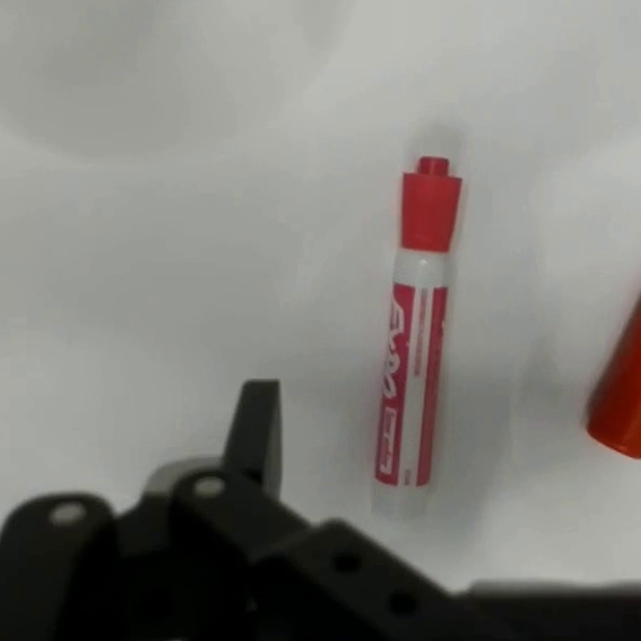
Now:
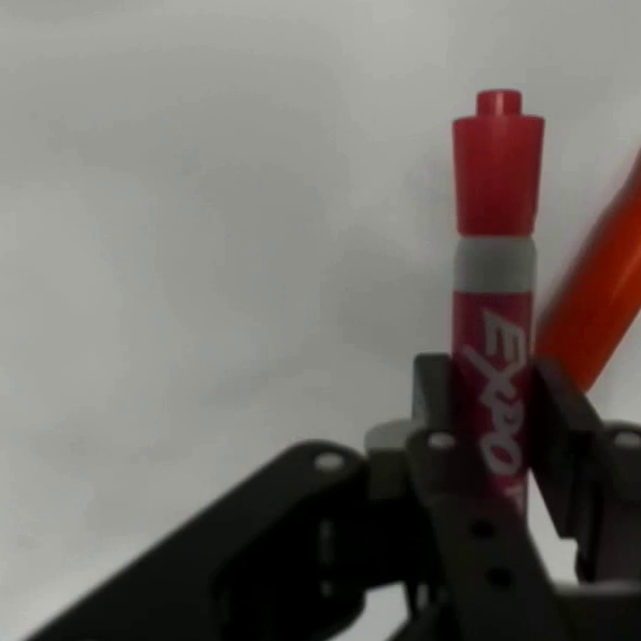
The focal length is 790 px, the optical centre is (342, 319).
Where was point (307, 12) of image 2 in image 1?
[371, 136]
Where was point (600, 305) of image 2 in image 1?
out of view
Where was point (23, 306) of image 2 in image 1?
[125, 416]
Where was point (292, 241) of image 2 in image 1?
[367, 338]
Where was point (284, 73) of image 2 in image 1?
[354, 190]
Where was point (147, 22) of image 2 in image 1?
[232, 155]
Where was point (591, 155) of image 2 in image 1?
[629, 240]
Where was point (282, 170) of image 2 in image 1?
[356, 275]
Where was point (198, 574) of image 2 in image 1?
on the gripper
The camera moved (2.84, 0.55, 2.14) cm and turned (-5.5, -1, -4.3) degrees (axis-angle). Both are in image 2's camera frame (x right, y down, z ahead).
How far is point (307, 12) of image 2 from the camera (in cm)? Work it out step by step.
Same point in image 1: (371, 136)
Lens distortion: small
With the camera's turn undone = (371, 136) rotated by (5.5, 1, 4.3) degrees = (403, 57)
Disparity in x = 403 - 307 = 96 px
Pixels from centre = 403 - 342 = 61 px
Depth = (focal length · move right - pixels from centre · move ahead) / disparity = (790 · 2.84 - 61 · 2.14) / 96 = (2243.6 - 130.54) / 96 = 2113.06 / 96 = 22.0 cm
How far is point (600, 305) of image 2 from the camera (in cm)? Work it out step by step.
Same point in image 1: out of view, so can't triangulate
Depth by eye ≈ 24.1 cm
